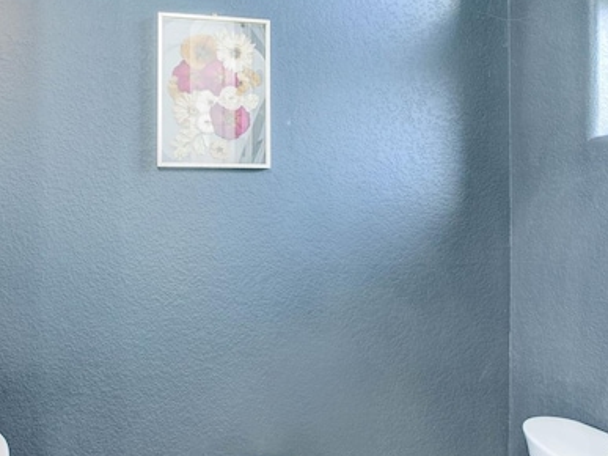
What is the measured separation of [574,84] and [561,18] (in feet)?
0.63

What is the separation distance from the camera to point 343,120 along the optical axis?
1.41 metres

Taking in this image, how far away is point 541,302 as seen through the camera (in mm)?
1452

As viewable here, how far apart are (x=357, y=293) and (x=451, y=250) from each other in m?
0.32

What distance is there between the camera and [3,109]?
1.14m

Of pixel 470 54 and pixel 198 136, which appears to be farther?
pixel 470 54

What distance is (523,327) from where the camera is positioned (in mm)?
1501

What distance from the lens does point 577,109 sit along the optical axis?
137cm

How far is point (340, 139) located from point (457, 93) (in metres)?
0.40

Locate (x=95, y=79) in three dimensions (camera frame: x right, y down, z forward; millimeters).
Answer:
(-543, -384, 1211)

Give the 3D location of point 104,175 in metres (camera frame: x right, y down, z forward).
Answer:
(-0.52, -0.14, 1.21)

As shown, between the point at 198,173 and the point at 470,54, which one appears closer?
the point at 198,173

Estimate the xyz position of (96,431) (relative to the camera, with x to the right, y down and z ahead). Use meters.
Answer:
(-0.54, 0.53, 1.16)

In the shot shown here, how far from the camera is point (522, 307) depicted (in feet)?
4.96

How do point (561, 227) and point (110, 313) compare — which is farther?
point (561, 227)

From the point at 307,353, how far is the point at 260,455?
12.1 inches

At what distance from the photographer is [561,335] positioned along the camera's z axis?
139 cm

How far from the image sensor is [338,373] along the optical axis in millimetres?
1371

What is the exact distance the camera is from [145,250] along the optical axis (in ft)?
4.03

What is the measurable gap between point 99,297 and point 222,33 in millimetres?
769

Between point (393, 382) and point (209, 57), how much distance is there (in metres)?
1.04
